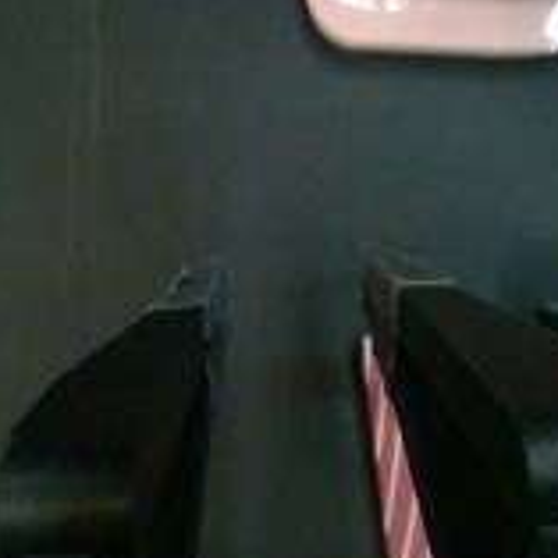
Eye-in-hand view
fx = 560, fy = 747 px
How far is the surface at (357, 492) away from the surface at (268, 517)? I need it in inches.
Roughly 1.3 inches in a straight line.

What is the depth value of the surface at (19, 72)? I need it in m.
0.216 meters.

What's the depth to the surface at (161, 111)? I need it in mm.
Approximately 209 millimeters.

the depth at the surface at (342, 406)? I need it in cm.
The camera is 20.1 centimeters from the surface at (342, 406).

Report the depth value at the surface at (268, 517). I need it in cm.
Close to 20.4 centimeters.

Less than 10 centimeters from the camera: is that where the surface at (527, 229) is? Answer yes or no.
No.

